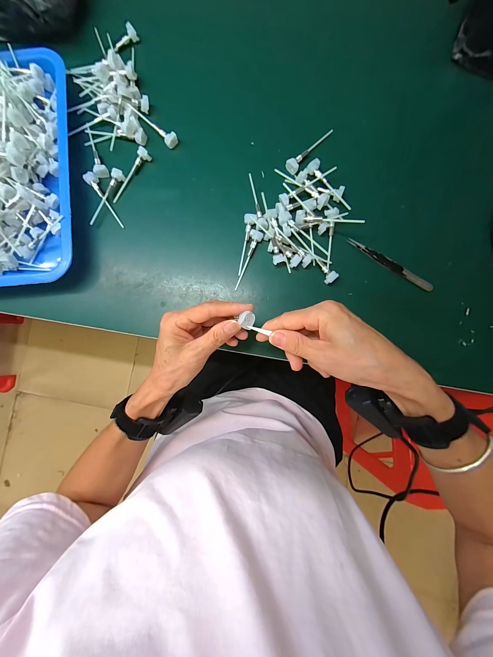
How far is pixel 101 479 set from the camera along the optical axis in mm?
289

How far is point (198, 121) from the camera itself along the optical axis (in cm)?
35.5

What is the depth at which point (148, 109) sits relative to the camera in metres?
0.346

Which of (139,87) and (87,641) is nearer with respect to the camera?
(87,641)

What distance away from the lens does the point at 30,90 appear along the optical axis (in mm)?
330

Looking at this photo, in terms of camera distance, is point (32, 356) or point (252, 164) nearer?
point (252, 164)

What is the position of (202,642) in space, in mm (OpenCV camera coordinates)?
(-25, 182, 145)

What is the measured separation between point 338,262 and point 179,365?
25.0 cm

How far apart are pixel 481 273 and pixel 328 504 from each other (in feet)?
1.176

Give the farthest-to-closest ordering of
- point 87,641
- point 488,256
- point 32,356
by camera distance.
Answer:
point 32,356 > point 488,256 > point 87,641

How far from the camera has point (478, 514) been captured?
223mm

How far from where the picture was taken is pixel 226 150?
0.349 metres

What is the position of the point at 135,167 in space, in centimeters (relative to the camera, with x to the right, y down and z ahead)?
(-16.2, -23.7, 34.6)

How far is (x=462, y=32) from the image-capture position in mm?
325

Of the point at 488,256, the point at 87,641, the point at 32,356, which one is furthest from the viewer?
the point at 32,356

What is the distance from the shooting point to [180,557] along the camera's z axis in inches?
7.03

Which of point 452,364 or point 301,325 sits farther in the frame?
point 452,364

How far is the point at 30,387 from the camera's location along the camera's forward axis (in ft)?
3.712

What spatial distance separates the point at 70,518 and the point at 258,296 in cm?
32.1

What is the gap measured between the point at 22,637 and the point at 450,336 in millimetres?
488

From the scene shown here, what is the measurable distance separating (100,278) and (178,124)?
25.9cm

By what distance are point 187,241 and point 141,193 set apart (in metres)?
0.102

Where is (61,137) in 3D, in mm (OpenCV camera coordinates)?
(-252, -262, 323)
